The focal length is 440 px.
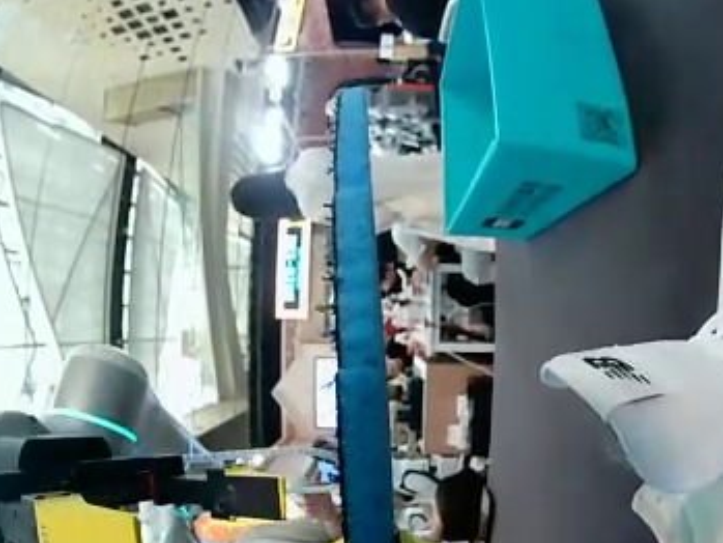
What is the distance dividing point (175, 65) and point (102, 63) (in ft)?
3.52

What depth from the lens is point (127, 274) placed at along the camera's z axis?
546.5 cm

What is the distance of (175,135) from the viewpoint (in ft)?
18.58

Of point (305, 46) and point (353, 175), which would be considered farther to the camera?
point (305, 46)

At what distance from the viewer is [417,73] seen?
5232mm

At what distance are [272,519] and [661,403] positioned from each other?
17.2cm

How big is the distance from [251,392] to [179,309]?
1.82m

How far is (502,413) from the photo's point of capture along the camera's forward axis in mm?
799

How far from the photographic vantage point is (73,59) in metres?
4.21

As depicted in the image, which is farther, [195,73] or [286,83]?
[286,83]

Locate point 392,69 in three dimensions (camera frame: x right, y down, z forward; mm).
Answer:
(381, -2800, 5524)

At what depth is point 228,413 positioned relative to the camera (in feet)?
20.69

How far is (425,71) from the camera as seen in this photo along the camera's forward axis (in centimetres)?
516.9

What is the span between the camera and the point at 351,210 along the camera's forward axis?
0.270 feet

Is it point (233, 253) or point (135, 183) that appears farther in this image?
point (233, 253)

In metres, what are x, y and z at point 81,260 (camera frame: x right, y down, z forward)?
(-3.504, -0.341, 4.719)

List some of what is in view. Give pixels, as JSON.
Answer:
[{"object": "insole", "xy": [359, 382]}]

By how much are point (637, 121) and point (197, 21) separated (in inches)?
239.03
